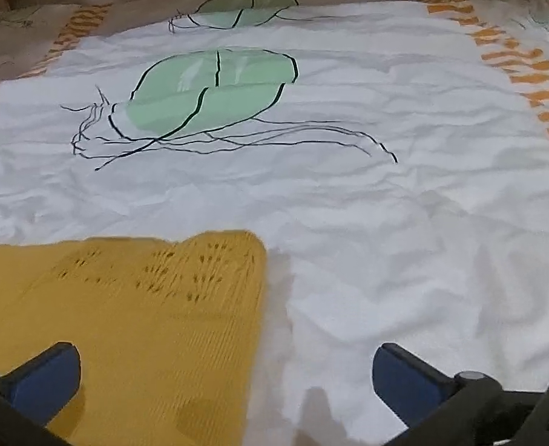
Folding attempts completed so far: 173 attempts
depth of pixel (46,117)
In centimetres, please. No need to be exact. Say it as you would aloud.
Fifty-six centimetres
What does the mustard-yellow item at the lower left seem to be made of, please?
Knitted yarn
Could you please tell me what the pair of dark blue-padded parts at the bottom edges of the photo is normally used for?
Gripping objects
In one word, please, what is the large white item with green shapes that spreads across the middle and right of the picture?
Sheet
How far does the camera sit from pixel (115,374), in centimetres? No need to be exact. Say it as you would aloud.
Eighteen centimetres
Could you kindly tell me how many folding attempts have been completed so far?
173 attempts
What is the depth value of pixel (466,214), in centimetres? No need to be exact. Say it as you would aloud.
Twenty-nine centimetres
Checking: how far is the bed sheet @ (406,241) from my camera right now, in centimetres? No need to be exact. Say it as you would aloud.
Twenty-seven centimetres
